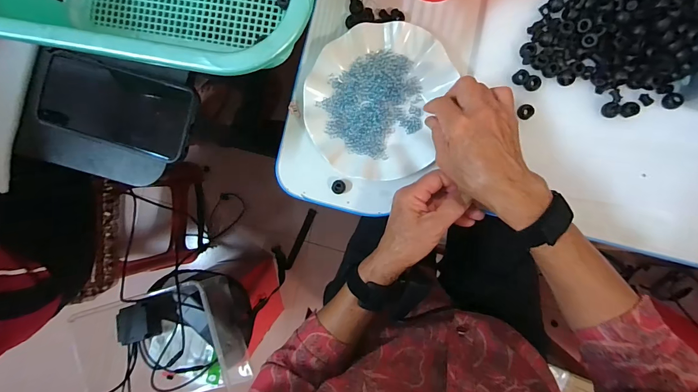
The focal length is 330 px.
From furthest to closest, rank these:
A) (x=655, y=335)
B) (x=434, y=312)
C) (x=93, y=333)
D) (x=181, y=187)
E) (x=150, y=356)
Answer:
(x=181, y=187) → (x=150, y=356) → (x=93, y=333) → (x=434, y=312) → (x=655, y=335)

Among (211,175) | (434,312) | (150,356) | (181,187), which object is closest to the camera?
(434,312)

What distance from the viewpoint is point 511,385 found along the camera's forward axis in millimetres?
341

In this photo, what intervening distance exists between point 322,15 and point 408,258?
12.52 inches

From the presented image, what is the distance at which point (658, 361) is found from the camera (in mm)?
293

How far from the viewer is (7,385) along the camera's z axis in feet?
1.795

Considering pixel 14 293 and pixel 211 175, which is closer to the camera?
pixel 14 293

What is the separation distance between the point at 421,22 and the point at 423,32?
0.031 metres

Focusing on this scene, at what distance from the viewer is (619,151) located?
0.396m

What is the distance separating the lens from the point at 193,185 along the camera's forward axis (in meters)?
1.066

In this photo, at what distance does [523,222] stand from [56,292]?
746mm

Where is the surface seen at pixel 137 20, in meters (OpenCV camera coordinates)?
(-0.219, -0.181, 0.331)

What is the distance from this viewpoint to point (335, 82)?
40.8 centimetres

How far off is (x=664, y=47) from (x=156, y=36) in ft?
1.722

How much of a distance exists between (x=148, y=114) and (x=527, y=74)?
0.490 meters

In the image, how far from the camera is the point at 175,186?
98.1cm

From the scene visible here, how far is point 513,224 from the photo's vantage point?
31.7 cm

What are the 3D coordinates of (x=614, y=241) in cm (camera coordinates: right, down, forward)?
(32.1, 5.4, 41.4)

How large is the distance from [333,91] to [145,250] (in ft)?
3.436

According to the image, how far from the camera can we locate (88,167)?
0.343 metres

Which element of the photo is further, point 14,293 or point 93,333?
point 93,333

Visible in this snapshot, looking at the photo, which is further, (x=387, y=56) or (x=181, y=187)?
(x=181, y=187)

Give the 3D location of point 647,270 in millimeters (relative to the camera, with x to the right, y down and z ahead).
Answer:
(883, 218, 1019)
